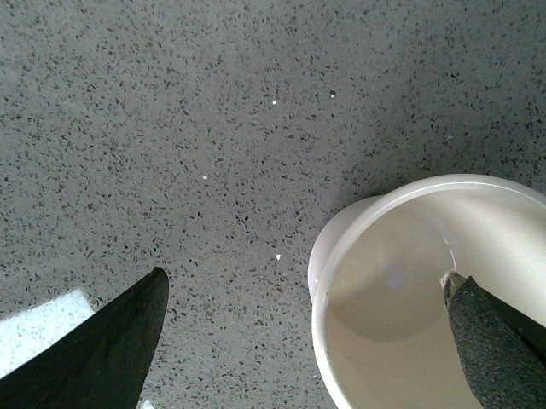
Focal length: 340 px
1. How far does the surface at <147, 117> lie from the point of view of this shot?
I'd estimate 19.1 cm.
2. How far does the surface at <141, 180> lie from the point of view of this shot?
I'd estimate 19.0 cm.
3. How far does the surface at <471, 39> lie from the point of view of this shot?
I'd estimate 19.2 cm.
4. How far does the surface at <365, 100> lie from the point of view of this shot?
I'd estimate 19.1 cm.
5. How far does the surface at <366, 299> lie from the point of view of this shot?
I'd estimate 18.7 cm.
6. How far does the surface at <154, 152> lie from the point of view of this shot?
I'd estimate 19.0 cm.
